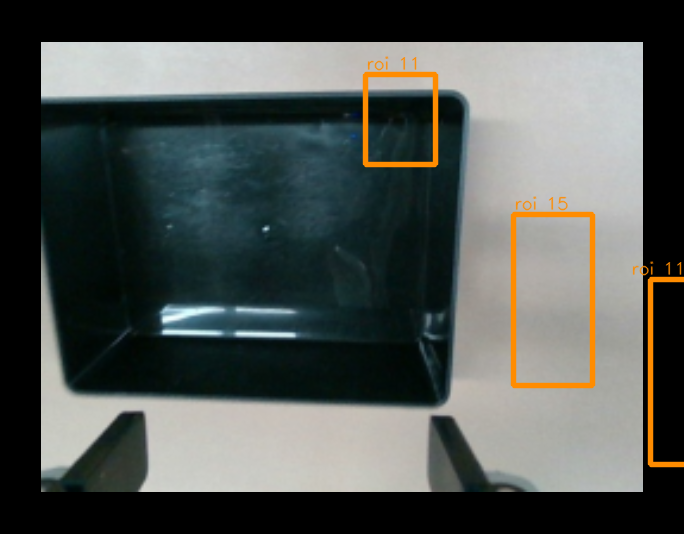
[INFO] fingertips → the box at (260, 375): 24 centimetres.
